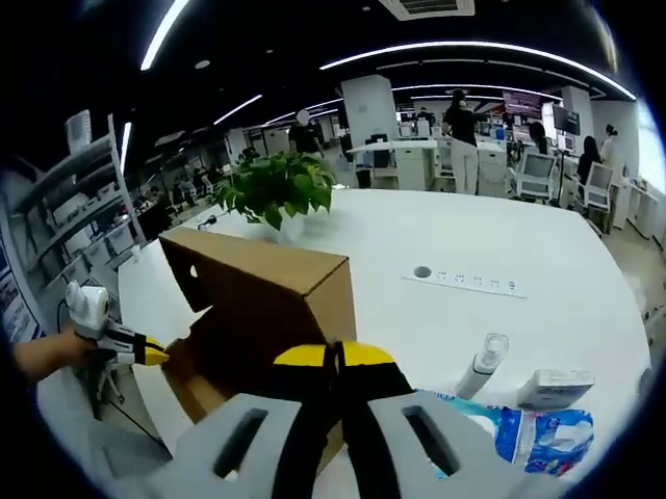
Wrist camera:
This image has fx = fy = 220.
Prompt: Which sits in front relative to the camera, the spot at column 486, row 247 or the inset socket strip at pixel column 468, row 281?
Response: the inset socket strip at pixel column 468, row 281

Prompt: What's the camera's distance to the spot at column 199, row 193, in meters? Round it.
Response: 5.19 meters

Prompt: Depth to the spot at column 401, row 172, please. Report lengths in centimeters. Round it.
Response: 295 centimeters

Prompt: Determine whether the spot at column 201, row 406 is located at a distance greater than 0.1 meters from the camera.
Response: yes

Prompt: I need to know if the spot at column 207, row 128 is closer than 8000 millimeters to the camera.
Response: yes

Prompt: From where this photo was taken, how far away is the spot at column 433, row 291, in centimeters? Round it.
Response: 40 centimeters

